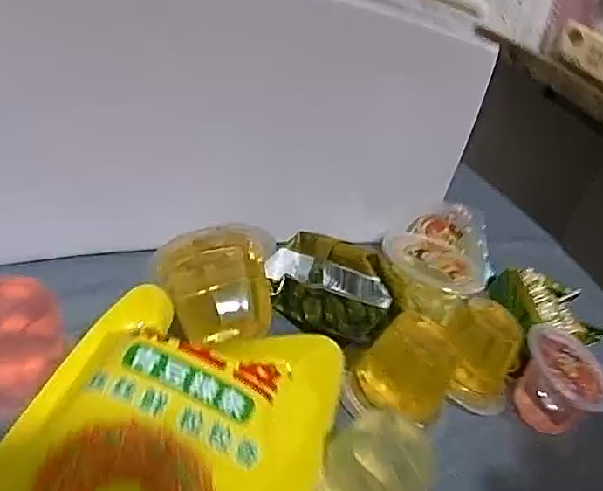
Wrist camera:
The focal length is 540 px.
Which sits closer to the camera, point x=278, y=381 or point x=84, y=460, in this frame?

Point x=84, y=460.

Which is the more faraway one, point x=538, y=335 or point x=52, y=397?

Point x=538, y=335.

How much is the distance from point x=52, y=397 to point x=84, y=460?

2.7 centimetres.

Depth of point x=147, y=348 from the viewer?

14.0 centimetres.

Taking depth into account, what's the distance between point x=538, y=335 and point x=147, y=348?

16.3 centimetres.

What is the Euclidean distance between point x=203, y=238 and point x=363, y=450?

8.8 centimetres.

